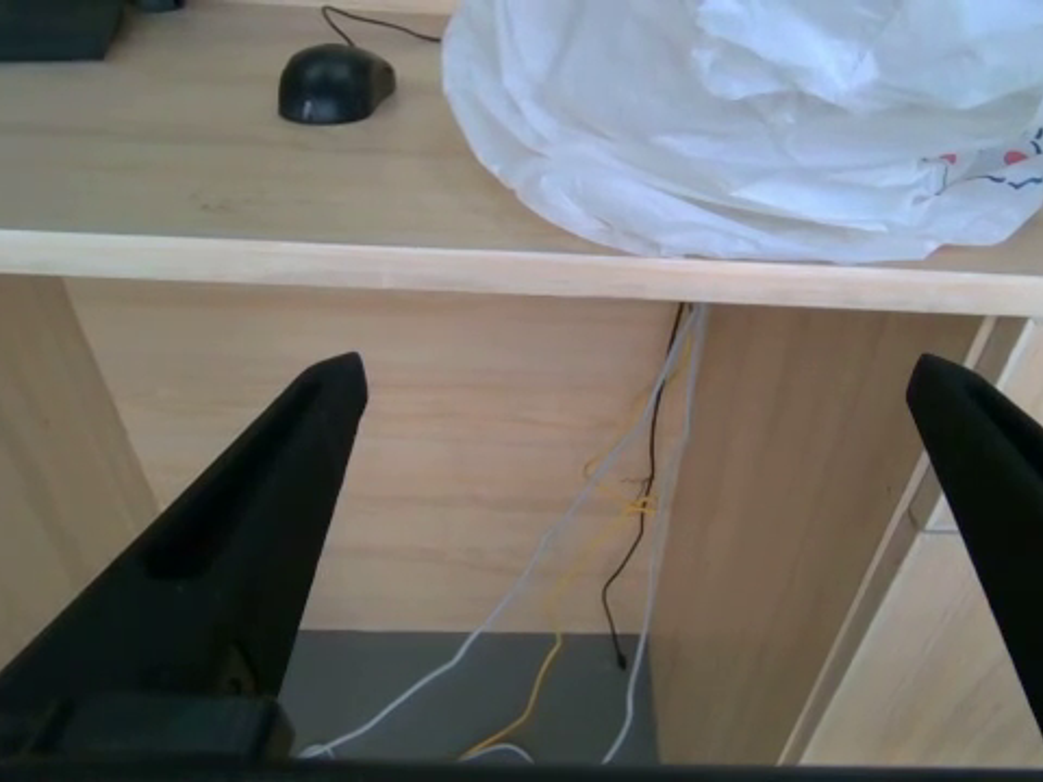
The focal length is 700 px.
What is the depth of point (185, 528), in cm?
8.6
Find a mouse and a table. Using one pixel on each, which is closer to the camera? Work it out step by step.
Mouse: pixel (337, 81), depth ≈ 37.8 cm
Table: pixel (114, 161), depth ≈ 32.1 cm
Comparison: 32.1 < 37.8
Answer: table
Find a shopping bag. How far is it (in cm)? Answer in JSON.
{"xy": [787, 109], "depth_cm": 21.9}
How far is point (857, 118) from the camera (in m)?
0.222
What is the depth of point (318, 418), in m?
0.109
